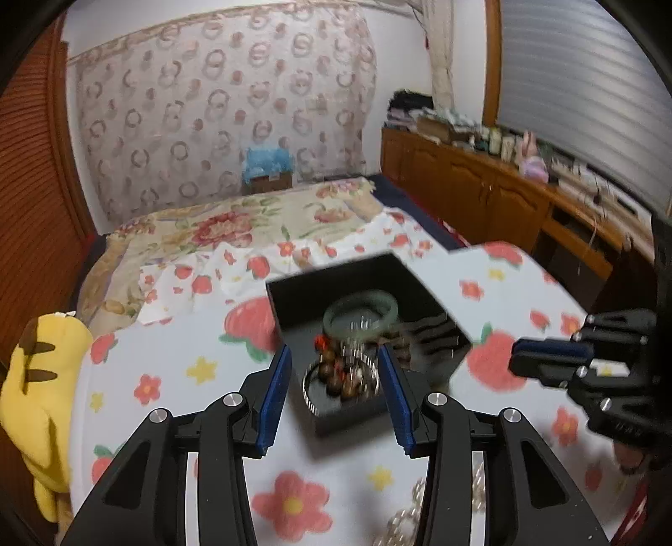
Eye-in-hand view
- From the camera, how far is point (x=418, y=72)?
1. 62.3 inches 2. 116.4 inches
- 1
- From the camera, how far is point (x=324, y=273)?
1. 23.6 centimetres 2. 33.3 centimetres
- 1
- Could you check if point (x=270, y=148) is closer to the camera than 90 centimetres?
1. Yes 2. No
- 2
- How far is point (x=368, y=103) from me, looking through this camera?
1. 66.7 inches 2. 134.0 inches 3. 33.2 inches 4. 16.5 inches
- 1
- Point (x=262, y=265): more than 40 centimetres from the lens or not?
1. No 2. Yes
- 2
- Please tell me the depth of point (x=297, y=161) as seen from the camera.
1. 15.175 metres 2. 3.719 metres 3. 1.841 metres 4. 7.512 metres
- 3
